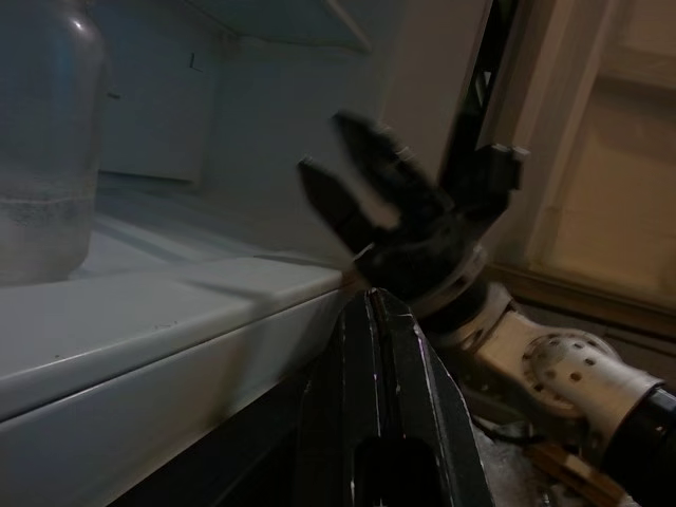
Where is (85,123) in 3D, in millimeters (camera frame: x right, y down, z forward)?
(-99, -51, 159)

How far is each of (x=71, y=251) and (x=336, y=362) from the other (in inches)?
5.67

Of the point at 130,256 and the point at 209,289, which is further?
the point at 130,256

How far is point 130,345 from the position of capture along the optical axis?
11.7cm

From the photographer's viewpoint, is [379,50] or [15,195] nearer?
[15,195]

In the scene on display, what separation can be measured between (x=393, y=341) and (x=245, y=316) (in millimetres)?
109

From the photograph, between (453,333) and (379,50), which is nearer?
(453,333)

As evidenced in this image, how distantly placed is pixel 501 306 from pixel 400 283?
0.216 ft

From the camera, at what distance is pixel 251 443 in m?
0.15

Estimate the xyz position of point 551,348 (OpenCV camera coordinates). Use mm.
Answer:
(119, 53, 239)

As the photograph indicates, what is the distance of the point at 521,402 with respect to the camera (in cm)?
24.4

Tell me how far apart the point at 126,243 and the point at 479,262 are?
0.674ft

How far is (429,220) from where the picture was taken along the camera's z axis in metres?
0.24

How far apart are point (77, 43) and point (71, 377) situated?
120 mm

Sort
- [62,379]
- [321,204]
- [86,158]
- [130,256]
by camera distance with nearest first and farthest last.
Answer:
[62,379], [86,158], [130,256], [321,204]

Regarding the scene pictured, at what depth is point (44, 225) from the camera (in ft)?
0.52

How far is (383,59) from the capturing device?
42.9cm

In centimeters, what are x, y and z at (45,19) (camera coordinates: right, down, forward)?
(-10.1, -8.0, 14.2)

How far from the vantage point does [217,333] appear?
0.520 feet

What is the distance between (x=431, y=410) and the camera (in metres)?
0.07

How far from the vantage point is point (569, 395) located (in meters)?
0.23

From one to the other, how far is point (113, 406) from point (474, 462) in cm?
10.1

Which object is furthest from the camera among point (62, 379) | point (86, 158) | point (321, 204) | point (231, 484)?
point (321, 204)
